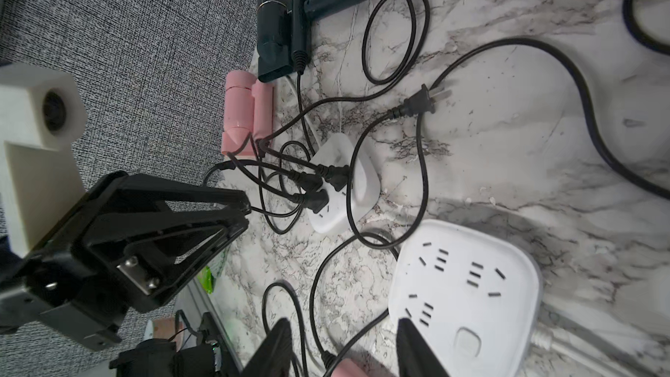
Q1. How far do I shift left or right to line up with the black plug at pixel (315, 198), in inches? Return JSON. Positive means right.
A1. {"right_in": -1.4}

Q2. How far do I shift left or right to line up with the white socket block at pixel (465, 289), in inches? Return JSON. Count right as positive.
A2. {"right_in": 3.4}

Q3. How far must I push the gripper forward so the fingertips line up with the black plug at pixel (315, 198), in inches? Return JSON.
A3. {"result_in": 7.5}

Q4. Along the approach direction, how far is the white socket block at pixel (465, 289) past the fingertips, in inches? Return JSON.
A4. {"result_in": 2.8}

